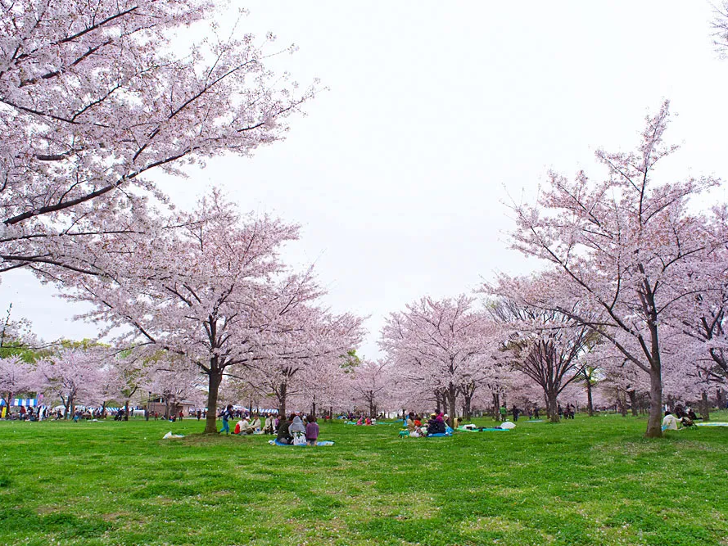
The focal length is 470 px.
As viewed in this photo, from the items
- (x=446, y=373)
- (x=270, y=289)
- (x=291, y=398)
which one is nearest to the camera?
(x=270, y=289)

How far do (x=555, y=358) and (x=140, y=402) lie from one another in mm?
52871

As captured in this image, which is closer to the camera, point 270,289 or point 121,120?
point 121,120

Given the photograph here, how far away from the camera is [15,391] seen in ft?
175

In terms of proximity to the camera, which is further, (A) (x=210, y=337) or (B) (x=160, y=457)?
(A) (x=210, y=337)

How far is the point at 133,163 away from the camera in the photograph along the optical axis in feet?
22.2

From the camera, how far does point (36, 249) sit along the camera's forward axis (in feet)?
22.2

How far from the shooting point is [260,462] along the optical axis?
422 inches

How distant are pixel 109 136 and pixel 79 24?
4.42 feet

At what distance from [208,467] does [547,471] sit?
21.5 feet

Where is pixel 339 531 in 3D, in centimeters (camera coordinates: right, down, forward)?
(-27, 287, 519)

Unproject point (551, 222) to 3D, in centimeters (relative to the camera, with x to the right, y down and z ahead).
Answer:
(589, -159, 1457)

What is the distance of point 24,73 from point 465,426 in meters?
20.6

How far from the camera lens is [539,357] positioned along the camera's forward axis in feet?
99.5

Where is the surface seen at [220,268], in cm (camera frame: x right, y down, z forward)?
(-388, -11, 1281)

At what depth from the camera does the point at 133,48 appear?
645 centimetres

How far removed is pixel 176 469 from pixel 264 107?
7.13m

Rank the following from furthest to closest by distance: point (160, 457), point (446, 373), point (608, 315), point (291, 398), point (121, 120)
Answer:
point (291, 398)
point (446, 373)
point (608, 315)
point (160, 457)
point (121, 120)

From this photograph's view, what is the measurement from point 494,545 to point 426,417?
4444 cm

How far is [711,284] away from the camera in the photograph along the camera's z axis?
554 inches

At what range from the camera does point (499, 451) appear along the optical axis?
11.7m

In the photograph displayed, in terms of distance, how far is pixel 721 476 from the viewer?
756 cm

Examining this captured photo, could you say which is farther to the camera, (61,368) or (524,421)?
(61,368)
